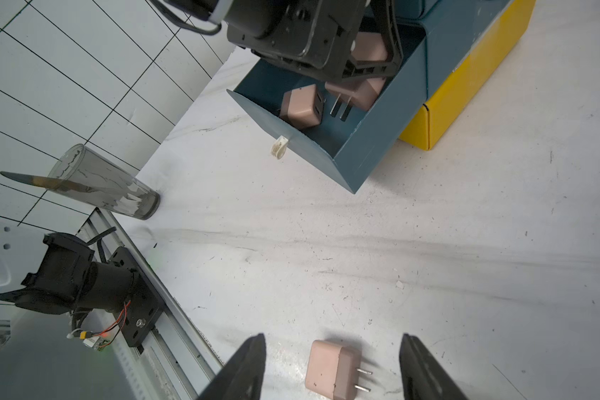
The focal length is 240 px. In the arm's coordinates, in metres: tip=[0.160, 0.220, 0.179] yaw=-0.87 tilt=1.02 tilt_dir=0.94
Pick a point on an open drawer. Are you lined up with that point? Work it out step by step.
Open drawer: at (376, 129)
Spot straight below the gripper: (394, 353)
Gap right in the image ≈ 0.020 m, ignoring height (the point only appears left of the landing spot because of the viewpoint)
Gap up in the image ≈ 0.152 m
Image right, in the arm's axes = (cos(yaw), sin(yaw)) = (cos(-0.87), sin(-0.87)) = (0.645, -0.764)
Image up, in the arm's axes = (-sin(yaw), cos(yaw)) = (0.764, 0.645)
Move = gap right * image right + gap up * image up = 0.020 * (0.645, -0.764) + 0.152 * (0.764, 0.645) = (0.129, 0.083) m
Target = tip + move = (0.160, 0.220) + (0.129, 0.083) = (0.289, 0.303) m
Length of the move = sqrt(0.129^2 + 0.083^2) = 0.153 m
Lined up (within 0.02 m)? 0.153 >= 0.02, so no
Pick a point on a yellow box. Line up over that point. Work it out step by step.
Yellow box: at (461, 92)
Spot straight below the gripper: (394, 353)
Gap right in the image ≈ 0.113 m
Gap up in the image ≈ 0.250 m
Image right, in the arm's axes = (cos(yaw), sin(yaw)) = (cos(-0.87), sin(-0.87)) = (0.645, -0.764)
Image up, in the arm's axes = (-sin(yaw), cos(yaw)) = (0.764, 0.645)
Move = gap right * image right + gap up * image up = 0.113 * (0.645, -0.764) + 0.250 * (0.764, 0.645) = (0.264, 0.075) m
Target = tip + move = (0.160, 0.220) + (0.264, 0.075) = (0.424, 0.295) m
Length of the move = sqrt(0.264^2 + 0.075^2) = 0.274 m
Lined up before the move (within 0.02 m)? 0.274 >= 0.02, so no
